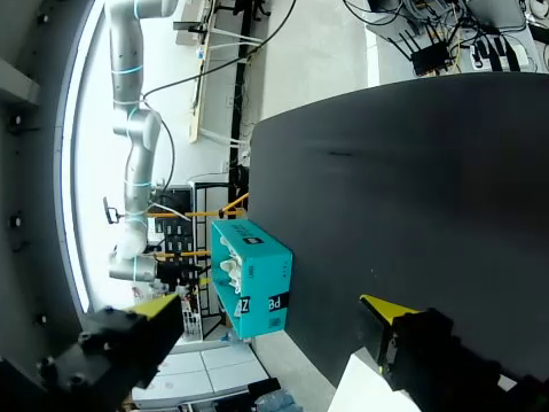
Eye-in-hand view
* **pixel (344, 67) camera distance:** 1.49 m
* **pixel (334, 344) vs pixel (175, 38) farther:** Pixel (175, 38)
* **pixel (205, 321) vs pixel (337, 31) nearer camera:** Pixel (337, 31)
* **range to pixel (211, 407):** 2.18 m
* **distance between pixel (175, 38) and pixel (337, 31):** 2.68 m
* **pixel (336, 247) camera depth:** 0.52 m
